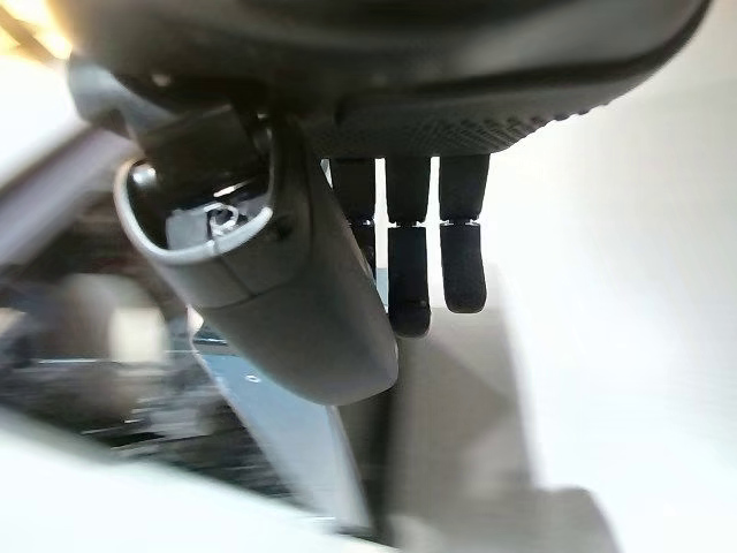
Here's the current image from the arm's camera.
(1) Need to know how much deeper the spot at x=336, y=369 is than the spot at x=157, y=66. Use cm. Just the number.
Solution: 3.9
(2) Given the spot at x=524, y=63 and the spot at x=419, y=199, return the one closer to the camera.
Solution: spot at x=524, y=63
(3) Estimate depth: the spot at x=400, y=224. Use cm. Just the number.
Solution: 13.8
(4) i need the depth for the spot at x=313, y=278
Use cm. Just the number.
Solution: 6.1
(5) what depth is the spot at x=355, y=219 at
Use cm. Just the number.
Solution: 12.9
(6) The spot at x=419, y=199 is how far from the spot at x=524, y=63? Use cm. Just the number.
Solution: 8.3
